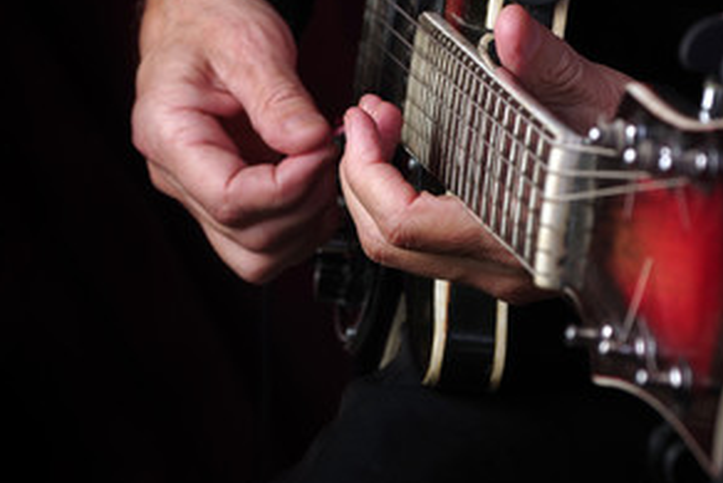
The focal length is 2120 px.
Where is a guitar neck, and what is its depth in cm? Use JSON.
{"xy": [493, 149], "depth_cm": 67.0}
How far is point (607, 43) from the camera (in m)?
0.807
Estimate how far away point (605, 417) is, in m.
0.808
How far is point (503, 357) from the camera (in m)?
0.799
